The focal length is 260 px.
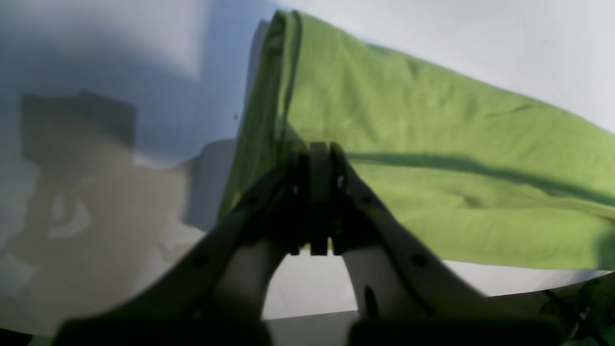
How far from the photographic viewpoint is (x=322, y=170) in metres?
0.100

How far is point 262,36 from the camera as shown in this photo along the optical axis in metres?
0.136

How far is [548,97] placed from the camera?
197 mm

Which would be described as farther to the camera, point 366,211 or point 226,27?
point 226,27

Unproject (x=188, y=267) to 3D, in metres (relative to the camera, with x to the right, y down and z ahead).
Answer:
(-0.030, 0.022, 0.062)

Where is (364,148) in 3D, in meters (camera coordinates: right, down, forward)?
(0.032, -0.017, 0.162)

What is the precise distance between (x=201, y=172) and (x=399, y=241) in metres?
0.128

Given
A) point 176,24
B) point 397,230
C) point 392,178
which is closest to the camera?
point 397,230

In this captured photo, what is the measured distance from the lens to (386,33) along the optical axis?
0.155 m

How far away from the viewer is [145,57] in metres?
0.129

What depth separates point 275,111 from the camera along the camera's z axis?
0.137 meters

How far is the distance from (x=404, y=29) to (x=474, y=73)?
0.206 ft

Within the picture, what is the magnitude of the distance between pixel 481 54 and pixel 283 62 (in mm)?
135

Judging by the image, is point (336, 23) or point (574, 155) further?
point (574, 155)

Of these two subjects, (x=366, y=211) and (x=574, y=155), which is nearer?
(x=366, y=211)

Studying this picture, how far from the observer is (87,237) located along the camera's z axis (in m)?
0.162

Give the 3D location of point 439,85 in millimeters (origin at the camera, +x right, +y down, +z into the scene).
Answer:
(84, -60, 173)

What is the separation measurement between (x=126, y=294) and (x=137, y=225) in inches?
2.34

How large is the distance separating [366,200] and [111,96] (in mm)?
139

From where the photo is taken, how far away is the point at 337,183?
0.099m

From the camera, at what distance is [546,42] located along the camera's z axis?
7.00 inches

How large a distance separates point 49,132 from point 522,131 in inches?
12.14

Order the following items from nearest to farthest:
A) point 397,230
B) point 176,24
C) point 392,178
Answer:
point 397,230 < point 176,24 < point 392,178
